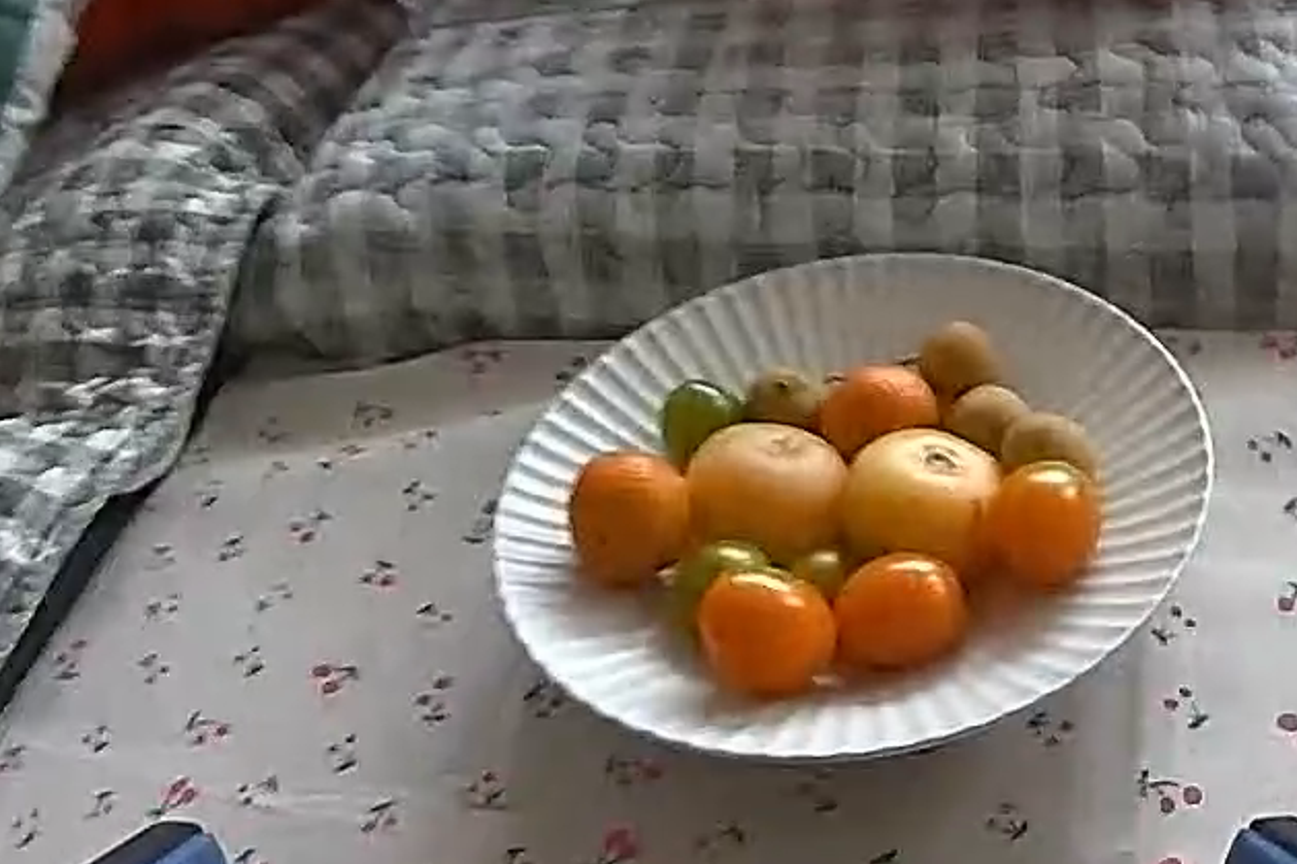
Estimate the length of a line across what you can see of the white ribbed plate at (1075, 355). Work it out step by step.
Real size ≈ 21.2 cm
Edges: (495, 572), (1209, 443)
Apparent size = √((1209 - 495)² + (572 - 443)²) = 726 px
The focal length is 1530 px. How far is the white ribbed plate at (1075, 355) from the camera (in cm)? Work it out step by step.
Depth = focal length · real size / apparent size = 1530 · 21.2 / 726 = 44.7 cm
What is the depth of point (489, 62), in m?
0.64
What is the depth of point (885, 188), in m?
0.54
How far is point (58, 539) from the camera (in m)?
0.52
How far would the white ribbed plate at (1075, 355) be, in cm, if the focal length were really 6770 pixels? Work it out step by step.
Depth = focal length · real size / apparent size = 6770 · 21.2 / 726 = 197.7 cm
